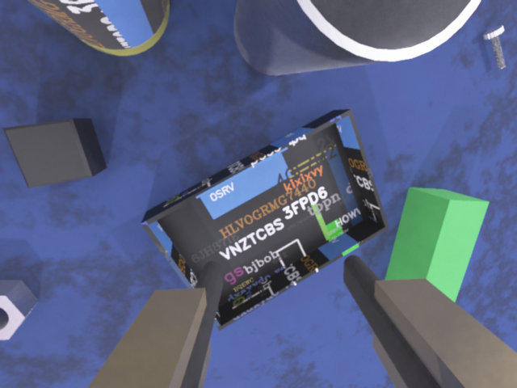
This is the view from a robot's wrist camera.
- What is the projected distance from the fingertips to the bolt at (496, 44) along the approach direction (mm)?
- I'd say 98 millimetres.
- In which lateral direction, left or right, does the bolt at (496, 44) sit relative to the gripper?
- Right for the bolt at (496, 44).
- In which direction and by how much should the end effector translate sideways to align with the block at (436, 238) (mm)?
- Roughly 128 millimetres right.
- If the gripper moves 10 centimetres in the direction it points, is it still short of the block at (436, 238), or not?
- No.
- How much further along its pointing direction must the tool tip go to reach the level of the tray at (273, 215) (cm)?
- 6.7 centimetres or so.
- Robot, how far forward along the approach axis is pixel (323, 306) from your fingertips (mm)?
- 91 millimetres more.
